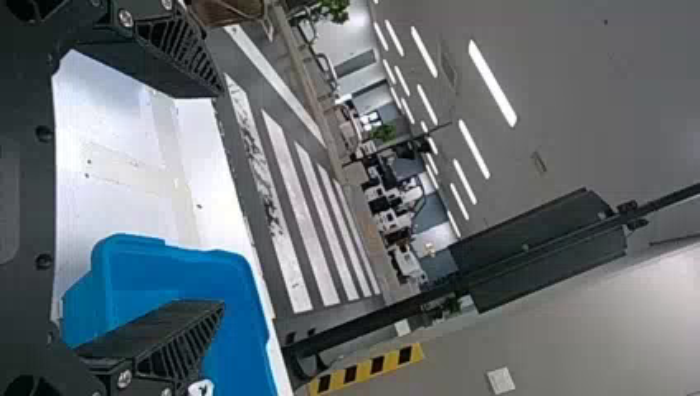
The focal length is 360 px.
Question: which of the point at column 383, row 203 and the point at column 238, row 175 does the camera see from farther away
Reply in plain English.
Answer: Probably the point at column 383, row 203.

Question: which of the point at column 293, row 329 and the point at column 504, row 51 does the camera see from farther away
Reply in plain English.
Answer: Probably the point at column 504, row 51.

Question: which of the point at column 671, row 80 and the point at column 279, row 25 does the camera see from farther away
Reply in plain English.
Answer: Probably the point at column 279, row 25.

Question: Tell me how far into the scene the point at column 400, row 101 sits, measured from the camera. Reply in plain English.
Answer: Approximately 7.93 meters.

